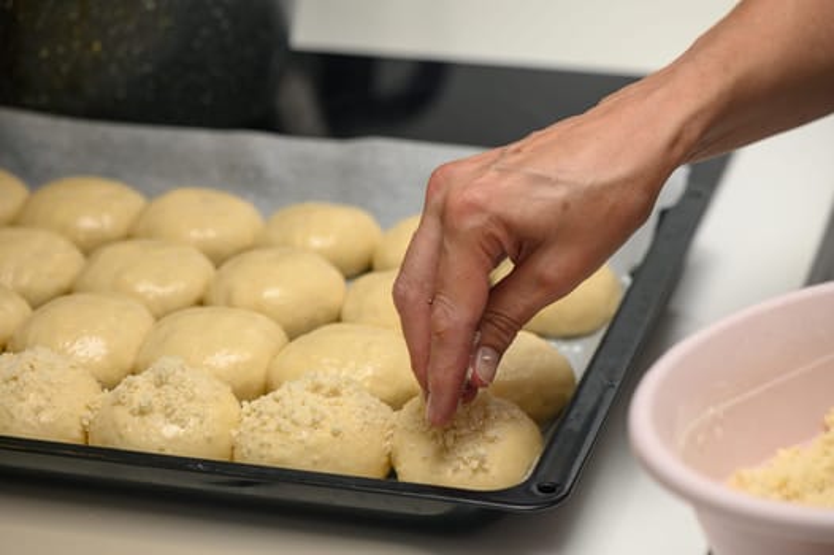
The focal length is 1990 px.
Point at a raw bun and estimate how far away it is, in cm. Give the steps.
Position in the image: (317, 428)
Opposite edges: (241, 425), (390, 430)
Apparent size = √((390 - 241)² + (430 - 425)²) = 149 px
Actual size ≈ 6.5 cm
Distance = focal length × actual size / apparent size = 1990 × 6.5 / 149 = 86.8 cm
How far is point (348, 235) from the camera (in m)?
1.10
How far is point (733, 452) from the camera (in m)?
0.73
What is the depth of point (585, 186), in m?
0.78
